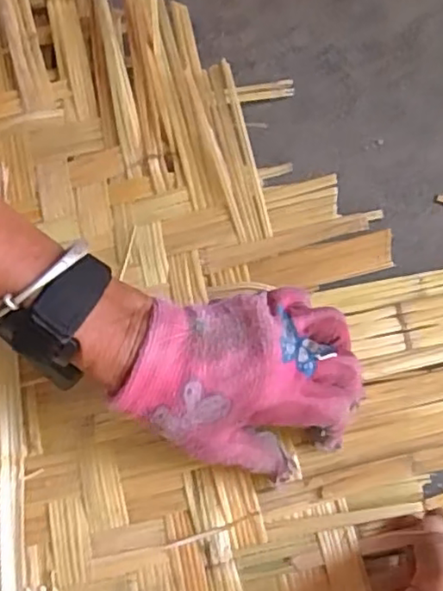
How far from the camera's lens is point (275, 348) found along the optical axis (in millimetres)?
318

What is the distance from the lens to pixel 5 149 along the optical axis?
0.457 m

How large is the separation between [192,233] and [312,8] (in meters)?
0.222

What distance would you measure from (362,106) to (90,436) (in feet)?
0.981

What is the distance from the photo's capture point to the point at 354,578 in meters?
0.345

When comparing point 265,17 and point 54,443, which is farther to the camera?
point 265,17

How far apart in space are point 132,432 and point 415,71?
0.329 m

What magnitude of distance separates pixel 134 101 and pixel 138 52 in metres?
0.037

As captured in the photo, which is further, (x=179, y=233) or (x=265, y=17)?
(x=265, y=17)

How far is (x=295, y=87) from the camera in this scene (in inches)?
18.08

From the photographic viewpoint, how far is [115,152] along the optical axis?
0.433 m

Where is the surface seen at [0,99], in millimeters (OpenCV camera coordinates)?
(-157, -142, 464)

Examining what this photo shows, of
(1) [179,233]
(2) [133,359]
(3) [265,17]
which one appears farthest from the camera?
(3) [265,17]

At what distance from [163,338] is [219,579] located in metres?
0.146

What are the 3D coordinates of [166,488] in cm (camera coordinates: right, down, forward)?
(-3.0, 11.3, 37.1)

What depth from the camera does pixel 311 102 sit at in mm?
458

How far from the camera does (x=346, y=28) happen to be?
0.472 m

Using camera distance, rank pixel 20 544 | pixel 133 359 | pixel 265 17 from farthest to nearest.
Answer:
pixel 265 17 → pixel 20 544 → pixel 133 359

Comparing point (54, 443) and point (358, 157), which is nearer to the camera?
point (54, 443)

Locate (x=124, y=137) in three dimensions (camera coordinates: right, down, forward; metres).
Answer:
(-0.065, -0.109, 0.435)

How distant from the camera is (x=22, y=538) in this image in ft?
1.214

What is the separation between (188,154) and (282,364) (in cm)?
18.0

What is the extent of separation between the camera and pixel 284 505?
35.8cm
